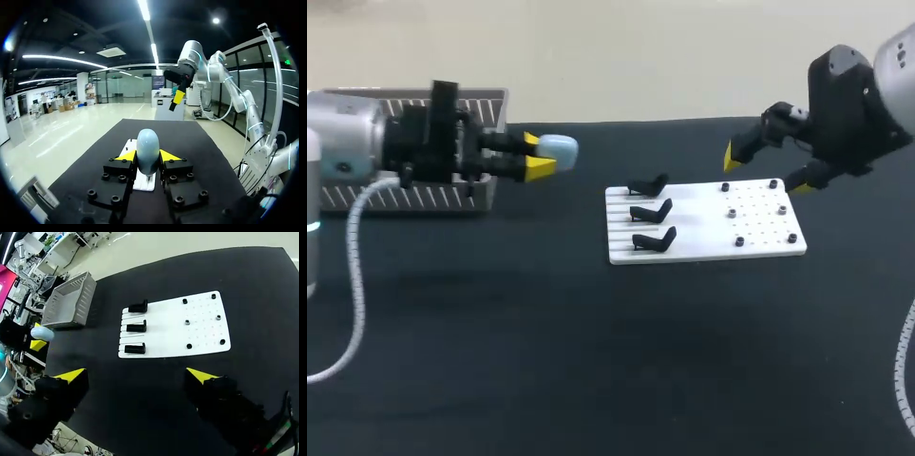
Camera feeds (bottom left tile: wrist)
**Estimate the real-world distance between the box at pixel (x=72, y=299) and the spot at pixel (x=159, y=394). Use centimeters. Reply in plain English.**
The distance separating the box at pixel (x=72, y=299) and the spot at pixel (x=159, y=394) is roughly 61.8 cm.

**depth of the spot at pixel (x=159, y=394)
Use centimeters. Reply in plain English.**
Relative to the camera, the spot at pixel (x=159, y=394) sits at a depth of 31.5 cm.

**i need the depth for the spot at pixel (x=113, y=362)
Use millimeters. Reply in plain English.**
The camera sees the spot at pixel (x=113, y=362) at a depth of 389 mm.

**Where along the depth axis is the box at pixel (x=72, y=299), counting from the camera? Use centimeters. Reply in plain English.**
The estimated depth of the box at pixel (x=72, y=299) from the camera is 59.3 cm.

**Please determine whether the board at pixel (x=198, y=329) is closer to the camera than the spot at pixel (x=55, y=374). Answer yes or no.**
yes

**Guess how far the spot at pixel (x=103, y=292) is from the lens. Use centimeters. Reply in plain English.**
The estimated depth of the spot at pixel (x=103, y=292) from the camera is 49.5 cm.

